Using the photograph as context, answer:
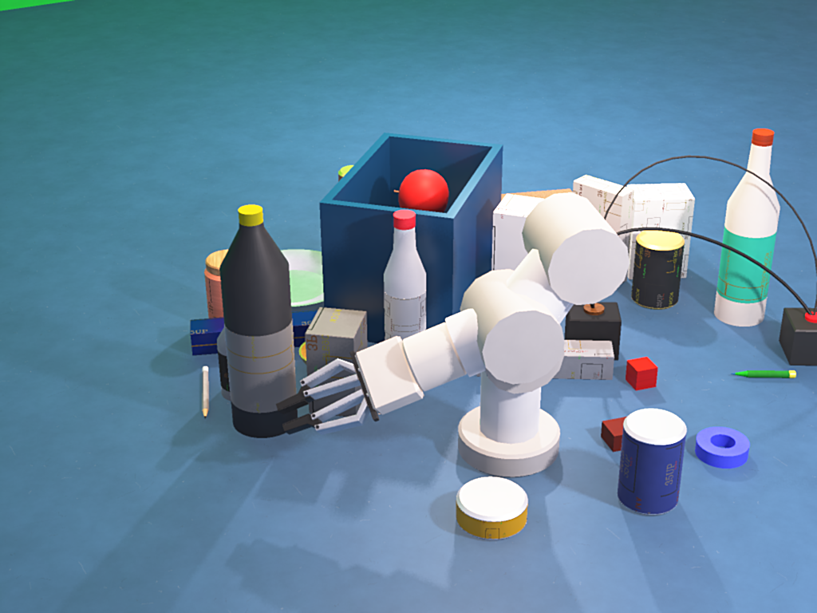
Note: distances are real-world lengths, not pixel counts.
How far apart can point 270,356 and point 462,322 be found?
27.1cm

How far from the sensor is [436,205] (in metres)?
1.90

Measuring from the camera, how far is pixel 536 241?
4.924 feet

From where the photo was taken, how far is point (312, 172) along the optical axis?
8.162ft

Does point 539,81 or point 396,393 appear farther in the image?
point 539,81

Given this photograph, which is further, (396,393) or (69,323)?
(69,323)

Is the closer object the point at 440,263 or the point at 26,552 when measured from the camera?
the point at 26,552

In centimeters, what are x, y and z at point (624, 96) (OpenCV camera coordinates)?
(49.8, -48.5, 288.6)

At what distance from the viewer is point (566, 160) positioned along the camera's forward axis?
2.53 m

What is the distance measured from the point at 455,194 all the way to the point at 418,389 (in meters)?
0.62

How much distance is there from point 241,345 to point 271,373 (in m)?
0.06

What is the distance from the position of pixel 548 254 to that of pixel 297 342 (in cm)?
53.7

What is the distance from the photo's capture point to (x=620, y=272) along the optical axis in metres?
1.48

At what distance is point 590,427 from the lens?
5.504 feet

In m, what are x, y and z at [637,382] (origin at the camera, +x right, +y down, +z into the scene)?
(0.320, 0.107, 1.752)

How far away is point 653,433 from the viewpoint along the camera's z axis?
1.47 m

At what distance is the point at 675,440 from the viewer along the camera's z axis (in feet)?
4.79
